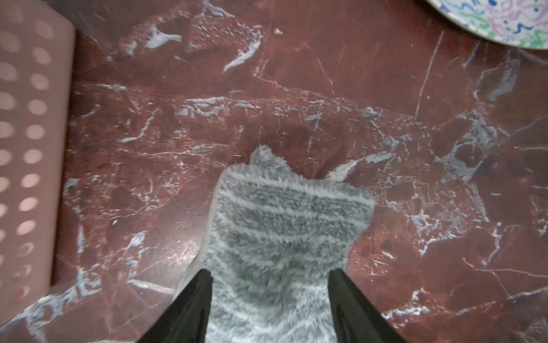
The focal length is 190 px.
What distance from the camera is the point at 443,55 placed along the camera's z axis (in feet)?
0.459

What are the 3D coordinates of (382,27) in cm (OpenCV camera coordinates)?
(8.2, -9.5, 13.8)

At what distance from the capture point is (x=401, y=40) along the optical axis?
0.139 m

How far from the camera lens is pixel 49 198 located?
13.6 cm

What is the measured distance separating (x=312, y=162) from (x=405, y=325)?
0.145 meters

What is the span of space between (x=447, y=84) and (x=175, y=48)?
201 mm

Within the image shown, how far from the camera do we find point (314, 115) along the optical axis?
14.3 cm

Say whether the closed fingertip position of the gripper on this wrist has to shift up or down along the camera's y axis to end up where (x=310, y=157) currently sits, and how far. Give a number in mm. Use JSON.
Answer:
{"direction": "up", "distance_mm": 58}

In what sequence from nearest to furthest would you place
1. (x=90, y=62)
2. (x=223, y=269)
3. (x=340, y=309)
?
1. (x=340, y=309)
2. (x=223, y=269)
3. (x=90, y=62)

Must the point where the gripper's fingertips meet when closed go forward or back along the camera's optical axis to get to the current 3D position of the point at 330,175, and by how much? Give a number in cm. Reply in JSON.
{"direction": "forward", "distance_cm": 5.2}

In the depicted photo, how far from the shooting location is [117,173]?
146 mm

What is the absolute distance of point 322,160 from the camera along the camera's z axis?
0.146 meters

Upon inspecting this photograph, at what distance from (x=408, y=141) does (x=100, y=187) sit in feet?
0.772

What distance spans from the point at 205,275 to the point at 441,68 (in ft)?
0.655

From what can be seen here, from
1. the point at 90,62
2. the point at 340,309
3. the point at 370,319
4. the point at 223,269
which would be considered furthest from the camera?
the point at 90,62

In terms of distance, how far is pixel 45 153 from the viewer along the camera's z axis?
129mm

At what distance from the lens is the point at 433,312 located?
0.155 meters

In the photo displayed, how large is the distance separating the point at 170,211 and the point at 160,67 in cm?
10.0

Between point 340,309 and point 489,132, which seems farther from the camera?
point 489,132

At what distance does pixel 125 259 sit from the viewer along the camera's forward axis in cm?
15.0

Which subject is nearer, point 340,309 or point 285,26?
point 340,309

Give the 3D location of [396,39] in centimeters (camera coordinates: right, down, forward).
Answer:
(9.2, -8.7, 13.9)

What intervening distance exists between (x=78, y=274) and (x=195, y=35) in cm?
19.3

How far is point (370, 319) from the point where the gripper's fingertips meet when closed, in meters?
0.046

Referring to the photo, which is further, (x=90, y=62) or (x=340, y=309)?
(x=90, y=62)

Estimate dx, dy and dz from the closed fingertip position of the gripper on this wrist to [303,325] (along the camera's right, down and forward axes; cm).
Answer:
(2.2, 4.6, 3.1)

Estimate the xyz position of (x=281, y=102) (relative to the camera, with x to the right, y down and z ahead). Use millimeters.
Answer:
(9, -45, 143)
